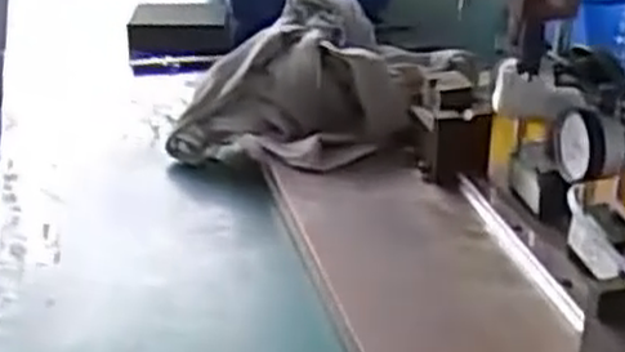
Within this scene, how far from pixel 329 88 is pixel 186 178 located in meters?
0.133

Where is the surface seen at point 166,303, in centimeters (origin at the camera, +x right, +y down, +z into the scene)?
(-8.9, 7.7, 59.7)

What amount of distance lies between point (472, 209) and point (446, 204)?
0.72 inches

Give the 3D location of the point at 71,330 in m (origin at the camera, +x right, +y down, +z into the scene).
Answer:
(-0.144, 0.092, 0.582)

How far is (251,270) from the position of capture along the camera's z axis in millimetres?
615

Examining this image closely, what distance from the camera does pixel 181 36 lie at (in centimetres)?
99.3

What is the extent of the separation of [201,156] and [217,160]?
0.013m

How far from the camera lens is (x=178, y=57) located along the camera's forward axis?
3.057 ft

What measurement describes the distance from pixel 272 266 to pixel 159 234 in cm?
9.4

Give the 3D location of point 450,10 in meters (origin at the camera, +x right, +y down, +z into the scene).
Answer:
(0.138, -0.165, 0.950)

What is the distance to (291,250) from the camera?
2.063 feet

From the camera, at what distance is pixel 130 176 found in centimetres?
75.1

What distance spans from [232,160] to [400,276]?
0.204 metres

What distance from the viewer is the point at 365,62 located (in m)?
0.732

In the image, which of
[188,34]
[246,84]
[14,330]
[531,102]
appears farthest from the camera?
[188,34]

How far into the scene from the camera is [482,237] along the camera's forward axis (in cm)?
61.3

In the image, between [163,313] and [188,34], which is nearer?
[163,313]

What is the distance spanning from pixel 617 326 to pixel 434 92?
26.2 centimetres

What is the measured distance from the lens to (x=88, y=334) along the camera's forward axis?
1.903 feet

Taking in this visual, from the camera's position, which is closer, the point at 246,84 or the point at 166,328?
the point at 166,328

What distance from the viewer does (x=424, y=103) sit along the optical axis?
2.309 ft

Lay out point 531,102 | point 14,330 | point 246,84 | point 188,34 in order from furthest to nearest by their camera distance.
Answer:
point 188,34, point 246,84, point 14,330, point 531,102
